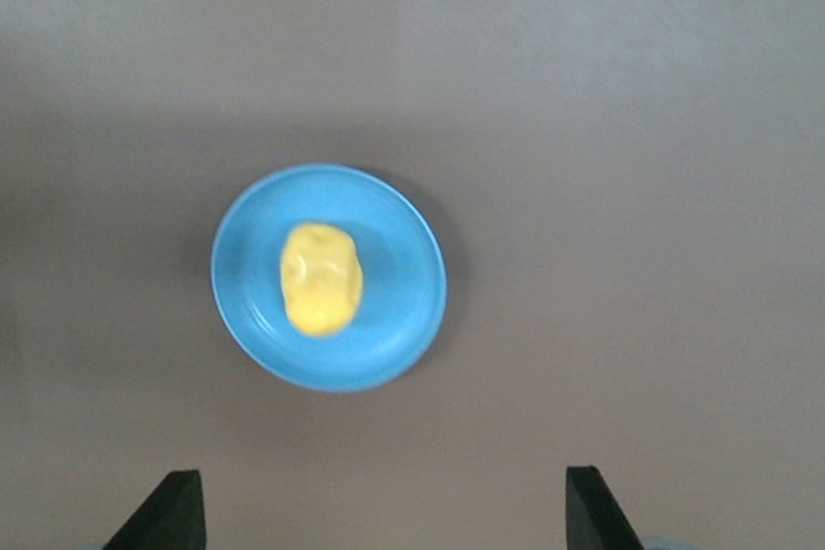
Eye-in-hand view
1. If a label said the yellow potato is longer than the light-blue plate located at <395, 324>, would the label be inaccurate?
yes
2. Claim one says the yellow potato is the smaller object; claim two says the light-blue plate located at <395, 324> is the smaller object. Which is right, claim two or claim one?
claim one
